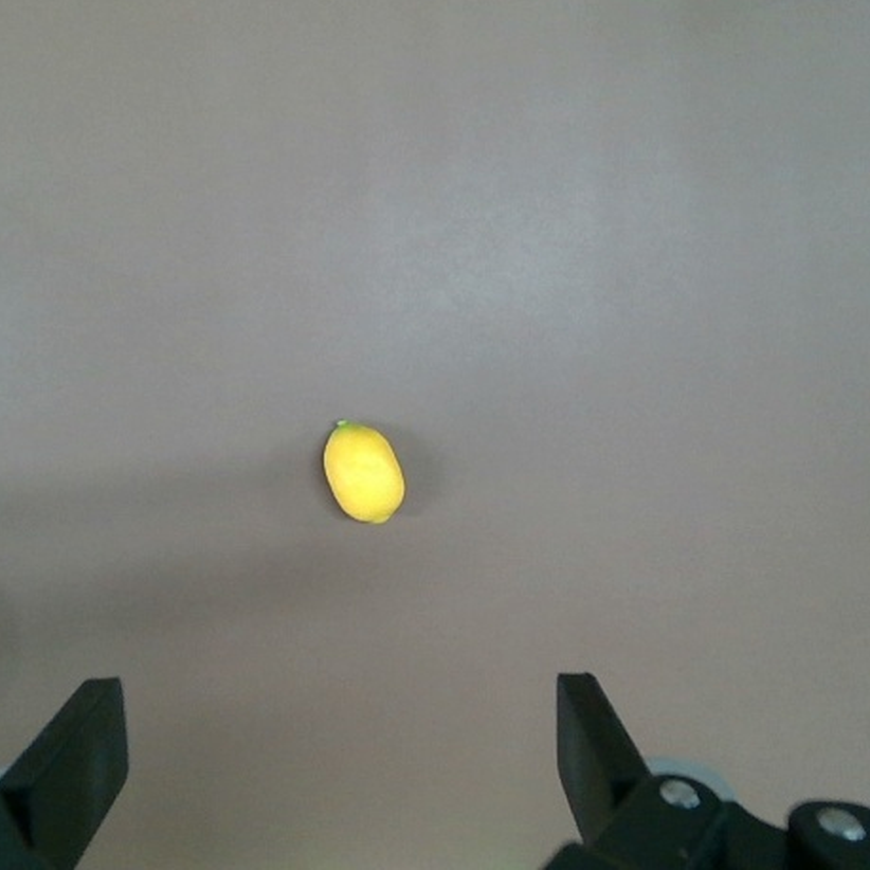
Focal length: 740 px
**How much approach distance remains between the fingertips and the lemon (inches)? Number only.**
16.9

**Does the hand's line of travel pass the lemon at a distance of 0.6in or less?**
nope

